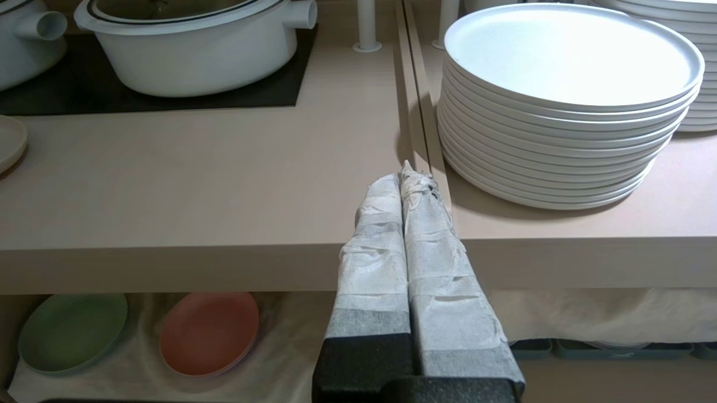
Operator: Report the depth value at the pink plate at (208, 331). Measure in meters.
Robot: About 0.769 meters
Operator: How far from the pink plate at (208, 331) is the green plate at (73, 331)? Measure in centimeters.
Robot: About 28.3 centimeters
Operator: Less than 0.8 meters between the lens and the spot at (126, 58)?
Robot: Yes
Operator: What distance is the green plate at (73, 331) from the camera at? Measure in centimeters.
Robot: About 79.0 centimeters
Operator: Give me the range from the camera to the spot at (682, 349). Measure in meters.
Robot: About 0.715 meters
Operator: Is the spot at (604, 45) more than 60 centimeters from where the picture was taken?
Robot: No
